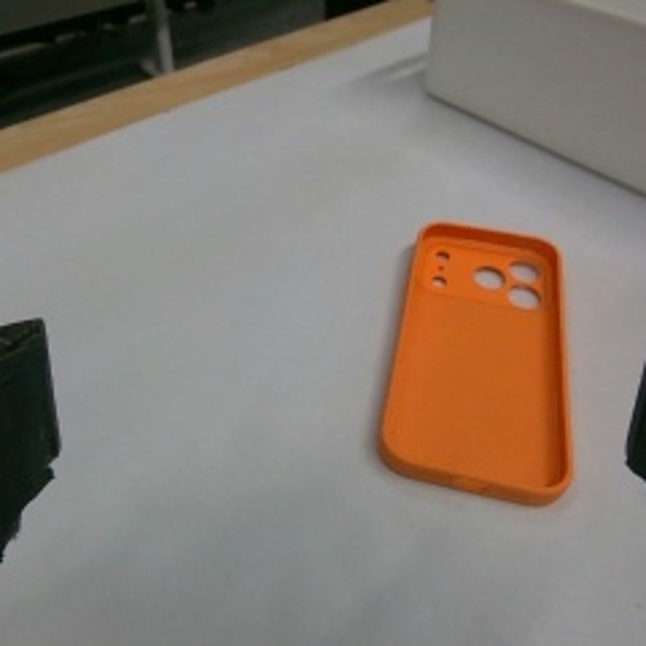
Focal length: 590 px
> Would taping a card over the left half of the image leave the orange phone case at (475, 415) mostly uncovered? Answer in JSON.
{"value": "yes"}
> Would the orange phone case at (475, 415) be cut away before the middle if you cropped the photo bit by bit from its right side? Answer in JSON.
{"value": "yes"}
